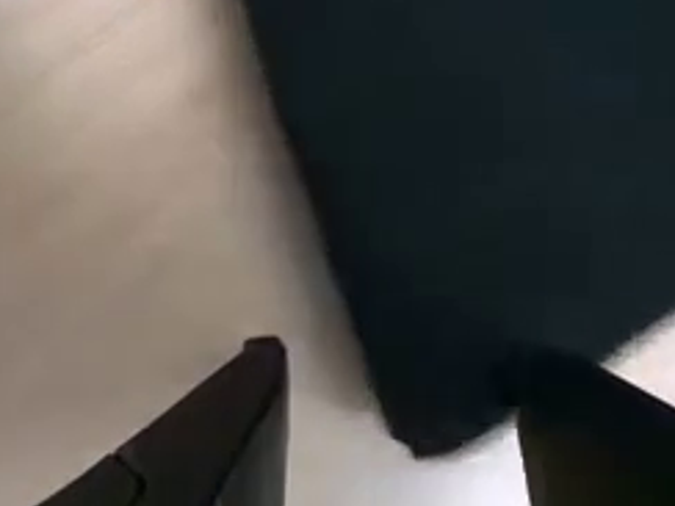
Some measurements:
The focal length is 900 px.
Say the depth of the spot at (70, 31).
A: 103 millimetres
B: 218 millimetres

A

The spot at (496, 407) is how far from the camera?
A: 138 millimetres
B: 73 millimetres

A

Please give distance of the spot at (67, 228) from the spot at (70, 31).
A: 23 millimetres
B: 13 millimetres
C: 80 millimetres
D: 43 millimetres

A

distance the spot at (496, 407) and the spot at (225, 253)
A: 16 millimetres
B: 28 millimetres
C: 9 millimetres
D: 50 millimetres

D

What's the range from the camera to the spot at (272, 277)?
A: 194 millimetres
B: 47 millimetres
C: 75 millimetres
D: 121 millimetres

D

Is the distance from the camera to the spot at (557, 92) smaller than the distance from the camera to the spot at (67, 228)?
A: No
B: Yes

A

